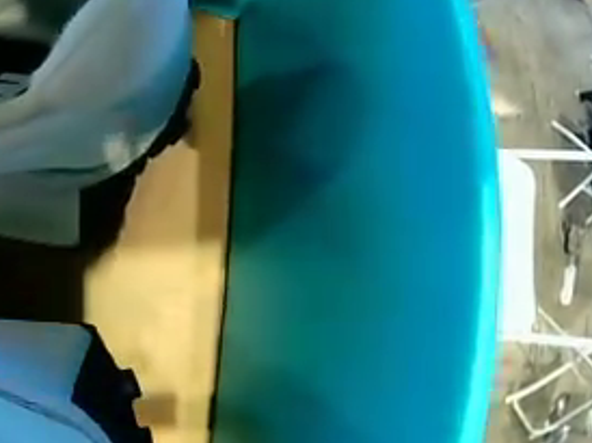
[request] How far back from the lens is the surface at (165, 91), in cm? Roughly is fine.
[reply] ~11 cm.
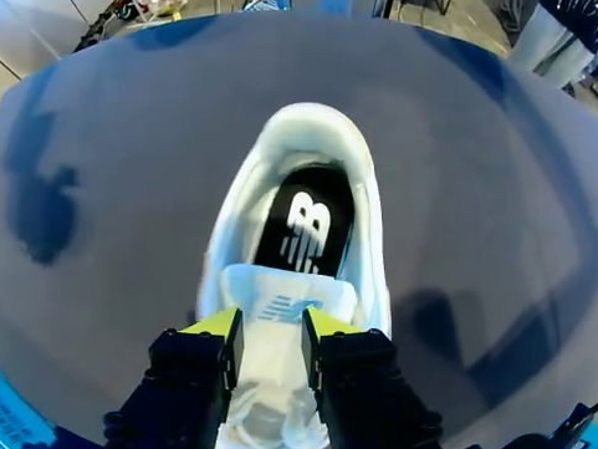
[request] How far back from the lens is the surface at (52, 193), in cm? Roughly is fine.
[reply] ~23 cm.
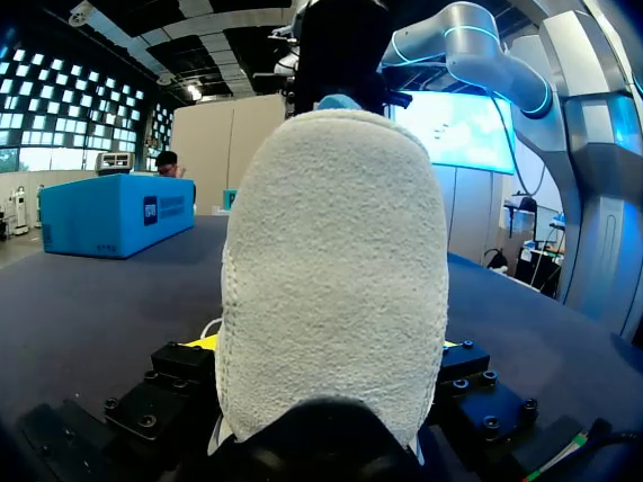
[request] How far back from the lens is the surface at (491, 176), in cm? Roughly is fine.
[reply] ~154 cm.
